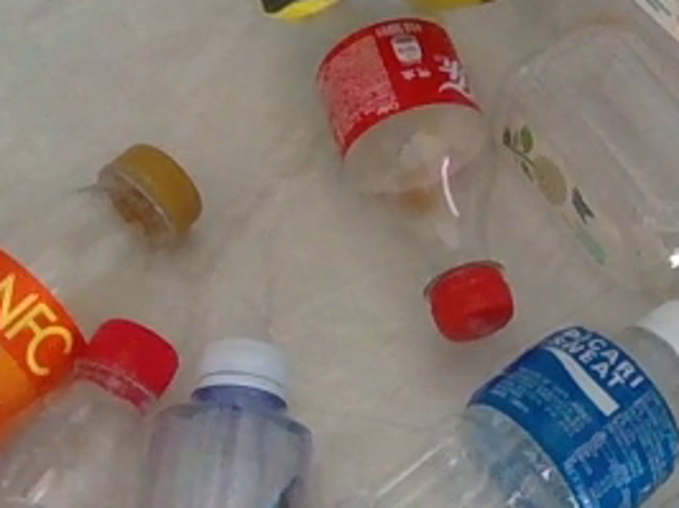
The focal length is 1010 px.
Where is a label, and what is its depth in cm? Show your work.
Position in the image: (583, 399)
Edge pixels: (528, 350), (648, 499)
Size in the image = √((648 − 528)² + (499 − 350)²) = 191 px
Actual size ≈ 6.2 cm
Distance from the camera = focal length × actual size / size in the image = 1010 × 6.2 / 191 = 32.8 cm
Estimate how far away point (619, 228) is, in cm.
39.2
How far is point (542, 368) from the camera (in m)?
0.34
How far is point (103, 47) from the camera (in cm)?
47.3
